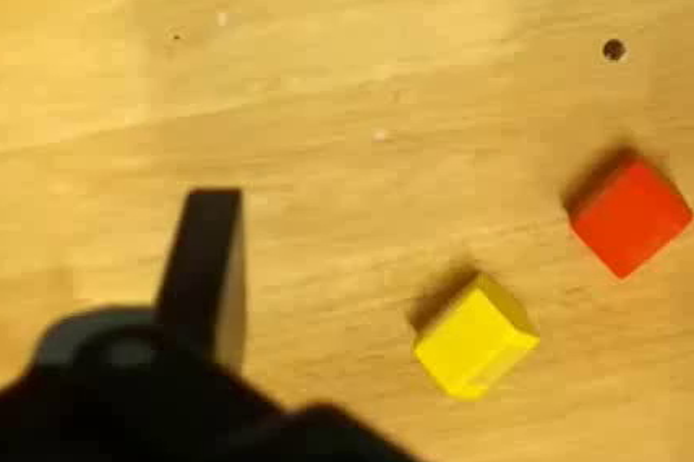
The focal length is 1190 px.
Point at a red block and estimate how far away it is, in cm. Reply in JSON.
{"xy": [628, 216], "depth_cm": 49.1}
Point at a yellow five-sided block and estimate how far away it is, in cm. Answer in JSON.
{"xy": [477, 337], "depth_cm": 49.9}
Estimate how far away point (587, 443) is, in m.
0.56
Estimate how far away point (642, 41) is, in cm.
49.1
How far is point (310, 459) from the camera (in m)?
0.09
